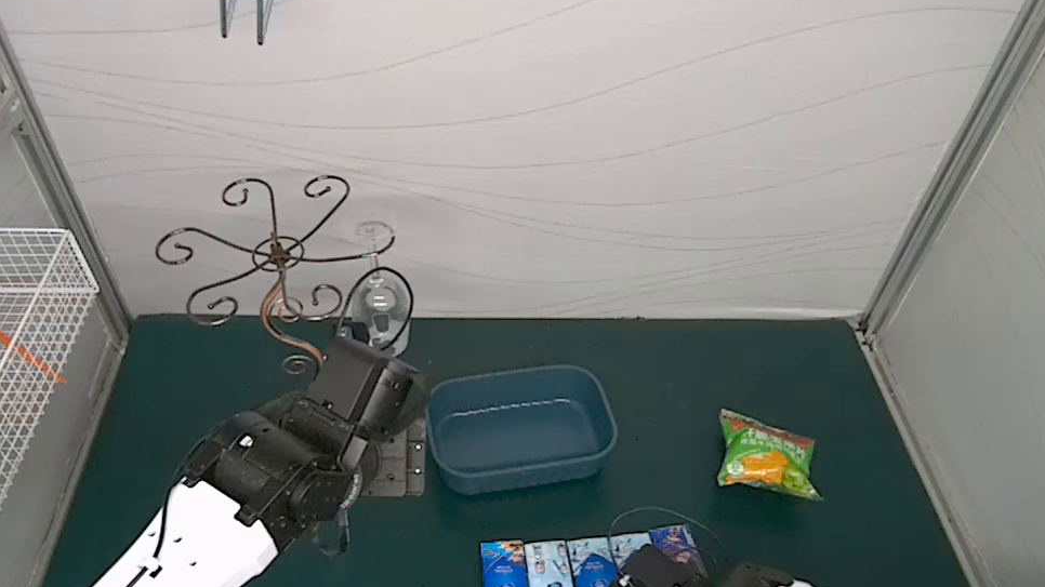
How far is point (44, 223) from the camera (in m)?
1.07
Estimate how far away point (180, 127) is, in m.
1.01
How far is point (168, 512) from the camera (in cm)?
47.3
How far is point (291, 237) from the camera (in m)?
0.88
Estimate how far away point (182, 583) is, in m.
0.45
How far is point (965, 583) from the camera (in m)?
0.97
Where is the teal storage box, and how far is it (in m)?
(505, 430), 1.105 m
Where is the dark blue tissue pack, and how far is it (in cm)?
(503, 562), 94.4 cm
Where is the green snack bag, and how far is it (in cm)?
(764, 457), 101.3 cm
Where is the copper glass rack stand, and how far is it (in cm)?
(285, 251), 86.8 cm
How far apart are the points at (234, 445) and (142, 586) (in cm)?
10.0
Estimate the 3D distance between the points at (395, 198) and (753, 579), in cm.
71.3
